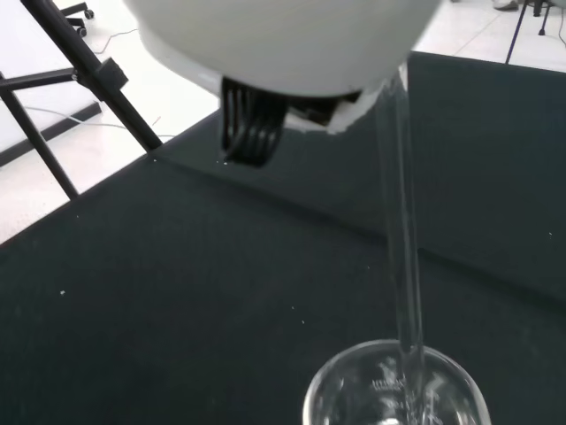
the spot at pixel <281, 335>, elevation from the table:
0.0 cm
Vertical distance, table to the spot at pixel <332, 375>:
9.3 cm
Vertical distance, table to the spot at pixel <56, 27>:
13.0 cm
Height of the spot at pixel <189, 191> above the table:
0.0 cm
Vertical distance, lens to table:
28.4 cm
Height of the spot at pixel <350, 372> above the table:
8.8 cm
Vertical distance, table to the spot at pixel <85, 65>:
9.1 cm
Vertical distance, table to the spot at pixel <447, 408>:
7.5 cm
